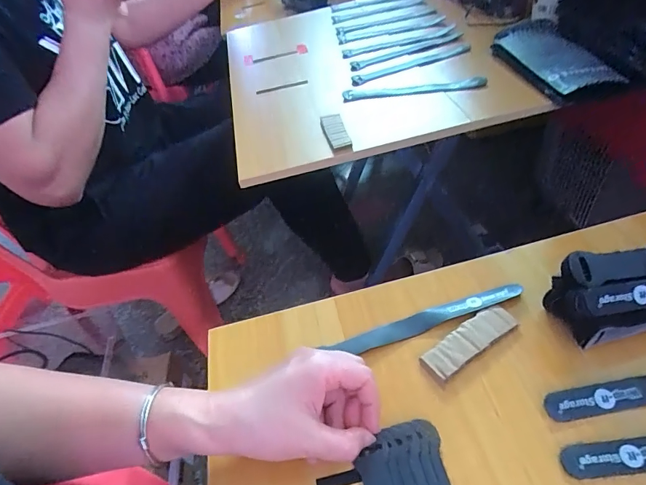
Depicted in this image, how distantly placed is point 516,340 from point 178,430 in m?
0.269

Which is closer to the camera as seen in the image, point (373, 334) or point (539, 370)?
point (539, 370)

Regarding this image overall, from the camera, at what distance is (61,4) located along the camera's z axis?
0.668 metres

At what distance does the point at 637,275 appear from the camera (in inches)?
12.60

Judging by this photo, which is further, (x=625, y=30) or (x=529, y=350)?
(x=625, y=30)

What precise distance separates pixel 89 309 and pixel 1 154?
0.639 meters

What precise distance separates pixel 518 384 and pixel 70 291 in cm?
77.9

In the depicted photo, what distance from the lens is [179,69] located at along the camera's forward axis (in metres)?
1.435

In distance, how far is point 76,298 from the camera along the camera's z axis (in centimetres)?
79.1

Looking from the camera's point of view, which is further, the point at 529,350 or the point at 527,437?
the point at 529,350

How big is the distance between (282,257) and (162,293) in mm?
475

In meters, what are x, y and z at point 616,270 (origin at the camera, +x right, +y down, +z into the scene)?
(0.227, 0.022, 0.322)

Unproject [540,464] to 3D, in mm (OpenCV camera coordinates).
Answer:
(144, 146, 274)

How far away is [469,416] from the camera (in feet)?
0.986

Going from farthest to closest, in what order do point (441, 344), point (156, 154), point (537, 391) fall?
point (156, 154), point (441, 344), point (537, 391)

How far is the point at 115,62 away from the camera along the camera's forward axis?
0.773 meters

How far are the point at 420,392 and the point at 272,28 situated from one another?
40.85 inches

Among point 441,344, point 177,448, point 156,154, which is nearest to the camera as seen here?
point 177,448

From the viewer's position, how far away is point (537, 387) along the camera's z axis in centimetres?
31.0

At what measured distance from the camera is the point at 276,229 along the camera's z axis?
1.180 m

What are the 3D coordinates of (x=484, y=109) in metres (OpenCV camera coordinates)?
(0.240, -0.197, 0.617)

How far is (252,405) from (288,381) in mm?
28

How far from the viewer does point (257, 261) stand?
3.992 feet
